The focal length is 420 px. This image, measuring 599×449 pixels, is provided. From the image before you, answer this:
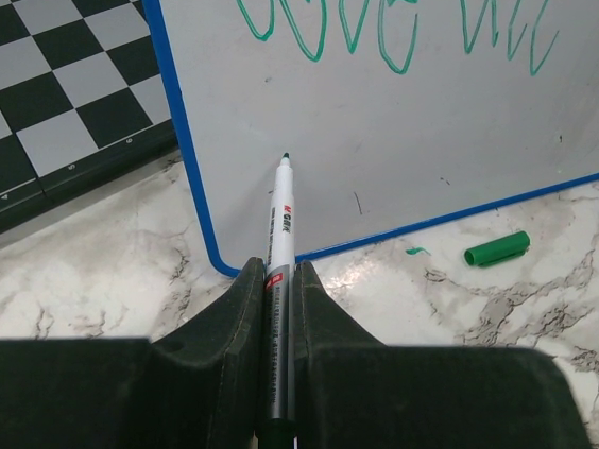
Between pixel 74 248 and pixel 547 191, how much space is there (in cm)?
31.2

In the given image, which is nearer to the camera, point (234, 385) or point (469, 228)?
point (234, 385)

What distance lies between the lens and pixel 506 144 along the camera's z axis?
254mm

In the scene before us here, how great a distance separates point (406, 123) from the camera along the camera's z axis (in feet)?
0.734

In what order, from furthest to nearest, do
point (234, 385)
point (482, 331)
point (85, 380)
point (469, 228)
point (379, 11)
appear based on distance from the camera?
point (469, 228) → point (482, 331) → point (379, 11) → point (234, 385) → point (85, 380)

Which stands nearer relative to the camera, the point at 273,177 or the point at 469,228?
the point at 273,177

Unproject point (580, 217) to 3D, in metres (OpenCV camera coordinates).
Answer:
(0.195, -0.005, 0.285)

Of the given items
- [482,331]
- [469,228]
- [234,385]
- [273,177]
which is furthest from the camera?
[469,228]

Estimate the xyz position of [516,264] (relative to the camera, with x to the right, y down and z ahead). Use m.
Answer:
(0.139, 0.026, 0.265)

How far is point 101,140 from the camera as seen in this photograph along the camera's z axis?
248 mm

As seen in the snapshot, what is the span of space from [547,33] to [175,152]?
228 millimetres

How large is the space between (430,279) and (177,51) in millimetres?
188

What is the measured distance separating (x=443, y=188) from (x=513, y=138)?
51 mm

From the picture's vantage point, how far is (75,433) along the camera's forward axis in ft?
0.100

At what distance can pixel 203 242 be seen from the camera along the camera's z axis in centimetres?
25.0

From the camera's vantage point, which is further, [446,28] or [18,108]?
[18,108]

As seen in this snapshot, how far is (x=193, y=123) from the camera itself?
186 millimetres

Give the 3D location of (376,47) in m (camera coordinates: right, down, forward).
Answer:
(0.037, -0.084, 0.195)

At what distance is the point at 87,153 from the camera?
24.4 cm

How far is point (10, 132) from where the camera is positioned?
0.799 ft

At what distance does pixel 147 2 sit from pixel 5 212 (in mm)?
145

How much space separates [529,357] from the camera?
3.4 cm
